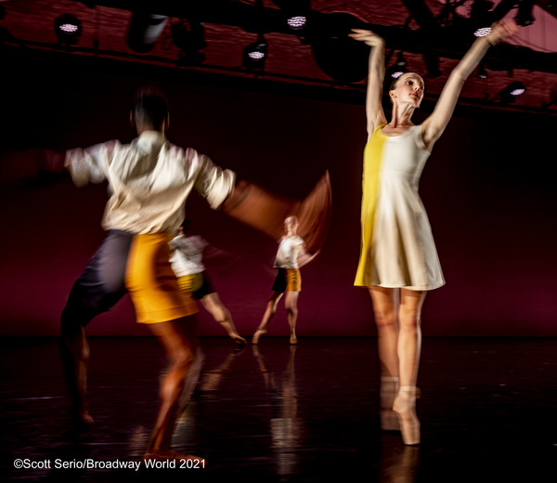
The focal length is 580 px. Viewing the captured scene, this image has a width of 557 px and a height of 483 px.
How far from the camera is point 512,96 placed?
9.26 m

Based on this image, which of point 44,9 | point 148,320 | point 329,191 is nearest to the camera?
point 148,320

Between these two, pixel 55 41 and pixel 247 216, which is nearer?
pixel 247 216

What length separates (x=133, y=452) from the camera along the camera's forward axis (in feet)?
6.75

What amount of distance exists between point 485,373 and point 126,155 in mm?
3832

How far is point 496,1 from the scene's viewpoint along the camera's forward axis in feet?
28.4

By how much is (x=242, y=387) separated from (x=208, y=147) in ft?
18.3

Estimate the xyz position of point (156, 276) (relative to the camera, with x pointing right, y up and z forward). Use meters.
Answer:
(-0.39, -0.11, 1.85)

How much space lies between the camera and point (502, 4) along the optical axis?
7.33 m

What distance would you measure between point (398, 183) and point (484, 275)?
26.7ft

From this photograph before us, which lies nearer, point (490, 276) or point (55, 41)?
point (55, 41)

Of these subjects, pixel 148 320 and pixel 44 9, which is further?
pixel 44 9

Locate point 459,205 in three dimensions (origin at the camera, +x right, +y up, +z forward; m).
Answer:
(3.06, 0.60, 9.76)

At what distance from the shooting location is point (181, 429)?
2.46 m

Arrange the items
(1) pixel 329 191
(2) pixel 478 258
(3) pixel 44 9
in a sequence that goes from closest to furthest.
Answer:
1. (1) pixel 329 191
2. (3) pixel 44 9
3. (2) pixel 478 258

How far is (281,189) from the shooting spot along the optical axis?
29.1 feet

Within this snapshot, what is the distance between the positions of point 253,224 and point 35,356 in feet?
14.3

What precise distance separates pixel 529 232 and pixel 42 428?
9.36 metres

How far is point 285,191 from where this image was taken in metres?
8.85

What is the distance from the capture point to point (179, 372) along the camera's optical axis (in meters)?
1.84

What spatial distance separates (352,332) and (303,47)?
177 inches

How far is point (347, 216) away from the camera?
915 cm

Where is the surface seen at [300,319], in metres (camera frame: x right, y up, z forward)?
(0.34, -1.19, 8.93)
